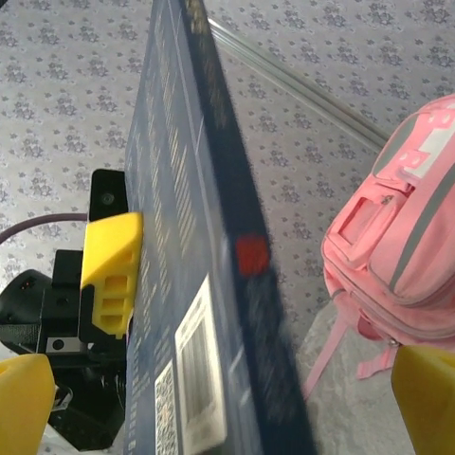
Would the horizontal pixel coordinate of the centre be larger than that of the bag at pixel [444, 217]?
no
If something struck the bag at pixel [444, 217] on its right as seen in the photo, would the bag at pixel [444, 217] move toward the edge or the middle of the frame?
the middle
